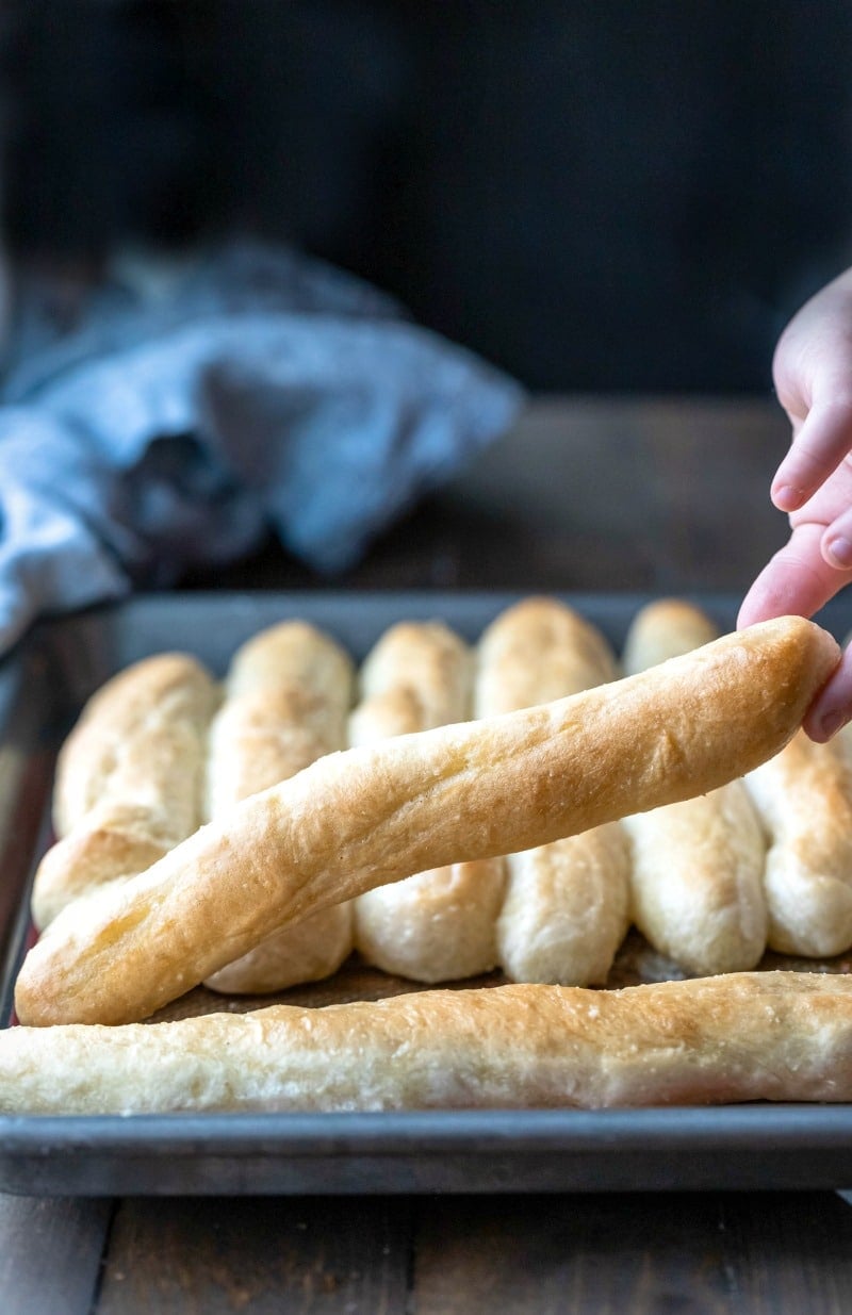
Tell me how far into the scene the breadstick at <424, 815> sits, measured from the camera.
45.0 cm

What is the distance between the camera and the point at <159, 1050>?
43.6 cm

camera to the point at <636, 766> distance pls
44.7 cm

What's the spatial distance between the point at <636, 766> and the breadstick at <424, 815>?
4.6 cm

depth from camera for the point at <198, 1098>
43.0 cm

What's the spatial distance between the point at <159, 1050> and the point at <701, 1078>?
11.2 cm

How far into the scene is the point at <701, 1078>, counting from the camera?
43.9 cm

